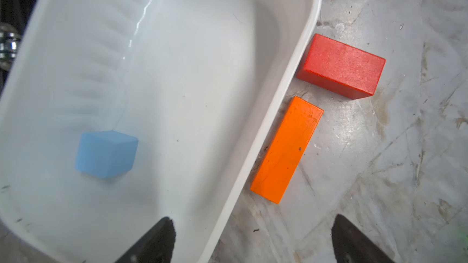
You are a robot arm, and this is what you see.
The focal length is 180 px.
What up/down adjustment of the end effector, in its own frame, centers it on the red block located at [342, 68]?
up: 5.6 cm
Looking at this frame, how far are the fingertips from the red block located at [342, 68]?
roughly 12.4 cm
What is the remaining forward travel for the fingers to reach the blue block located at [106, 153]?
roughly 5.9 cm
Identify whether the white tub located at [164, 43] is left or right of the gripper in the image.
left
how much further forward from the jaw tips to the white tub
roughly 12.6 cm
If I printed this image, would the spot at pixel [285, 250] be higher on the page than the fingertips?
no
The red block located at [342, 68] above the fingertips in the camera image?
yes
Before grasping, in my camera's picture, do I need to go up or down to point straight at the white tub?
up
